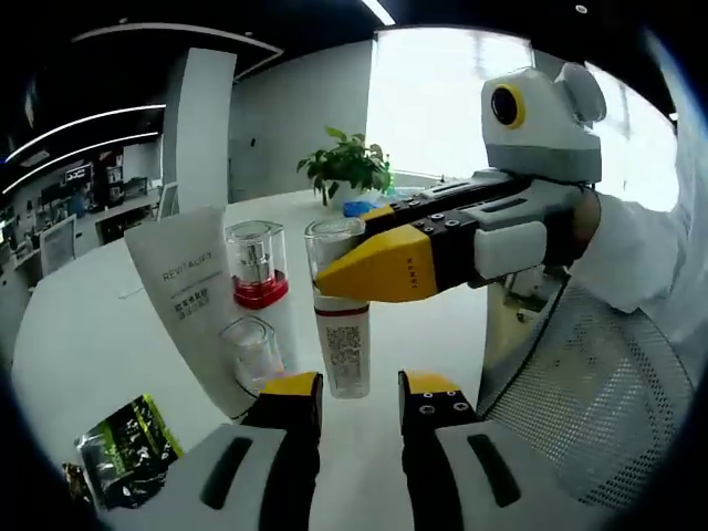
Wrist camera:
Estimate how far from the lens the white bottle at pixel (343,332) is.
A: 0.114 m
B: 0.189 m
A
From this vantage point, how far off is the red-based bottle at pixel (257,263)?
A: 0.099 m
B: 0.140 m
B
Depth check: is the white tube at pixel (190,290) in front of the potted plant at pixel (349,164) from the camera's point of view?
A: No
B: Yes
B
Would pixel (303,321) be farther from the viewpoint than pixel (461,76)?
A: Yes
B: No
B
Does pixel (387,279) appear closer to the camera than pixel (389,166) in this picture?
A: No
B: Yes
B
Not the pixel distance, the real one: how far is the white bottle at pixel (343,332) from the red-based bottle at pixel (257,263)?
A: 0.203 m
B: 0.121 m
C: 0.341 m
D: 0.072 m
D
Pixel (330,397) closer than pixel (526,239)?
A: Yes
B: No
B
depth from camera for pixel (269,364)
A: 0.060 m
B: 0.029 m
C: 0.015 m
D: 0.121 m
D
